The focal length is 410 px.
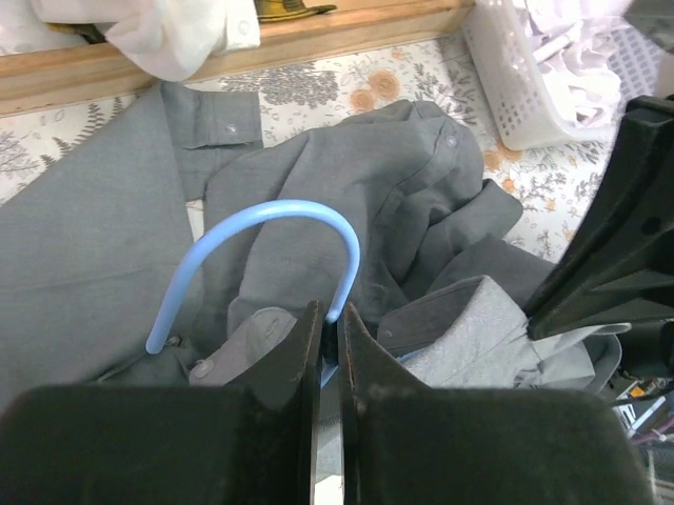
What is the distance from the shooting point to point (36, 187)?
33.3 cm

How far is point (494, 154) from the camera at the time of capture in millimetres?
513

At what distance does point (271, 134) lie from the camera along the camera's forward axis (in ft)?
1.367

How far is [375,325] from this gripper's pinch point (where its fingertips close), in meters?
0.217

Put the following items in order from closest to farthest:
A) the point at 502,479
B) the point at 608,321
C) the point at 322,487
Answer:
the point at 502,479 → the point at 608,321 → the point at 322,487

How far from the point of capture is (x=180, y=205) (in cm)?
36.8

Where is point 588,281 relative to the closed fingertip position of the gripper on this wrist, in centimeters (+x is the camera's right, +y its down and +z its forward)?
(12.9, -0.7, 5.6)

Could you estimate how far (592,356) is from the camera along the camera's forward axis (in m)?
0.451

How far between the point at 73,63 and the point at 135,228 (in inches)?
5.39

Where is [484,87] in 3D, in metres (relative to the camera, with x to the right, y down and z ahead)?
(0.187, -0.219, 0.521)

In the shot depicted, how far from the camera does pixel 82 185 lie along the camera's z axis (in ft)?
1.132

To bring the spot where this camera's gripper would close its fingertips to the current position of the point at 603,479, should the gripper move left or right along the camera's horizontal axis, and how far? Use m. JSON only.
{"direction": "right", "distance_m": 0.023}

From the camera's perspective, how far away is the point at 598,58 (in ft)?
1.581

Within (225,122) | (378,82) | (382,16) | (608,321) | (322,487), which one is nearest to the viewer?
(608,321)

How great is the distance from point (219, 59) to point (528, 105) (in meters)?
0.329

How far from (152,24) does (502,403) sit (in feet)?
0.918

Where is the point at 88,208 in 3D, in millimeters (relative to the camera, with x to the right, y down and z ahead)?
(-211, -42, 342)

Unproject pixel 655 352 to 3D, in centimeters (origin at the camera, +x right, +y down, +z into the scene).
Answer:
(34.3, 10.3, 43.8)

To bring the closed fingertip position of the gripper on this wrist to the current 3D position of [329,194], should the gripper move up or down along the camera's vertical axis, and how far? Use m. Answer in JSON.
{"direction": "up", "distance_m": 0.074}

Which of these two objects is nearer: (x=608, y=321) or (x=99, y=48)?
(x=608, y=321)

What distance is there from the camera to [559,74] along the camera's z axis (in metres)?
0.460

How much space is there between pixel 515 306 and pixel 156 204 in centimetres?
30.3

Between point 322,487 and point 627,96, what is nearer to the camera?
point 322,487

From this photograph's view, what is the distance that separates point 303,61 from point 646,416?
0.584m

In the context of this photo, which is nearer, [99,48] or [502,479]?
[502,479]

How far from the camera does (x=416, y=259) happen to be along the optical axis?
0.400 m

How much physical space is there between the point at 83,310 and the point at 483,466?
36.4 cm
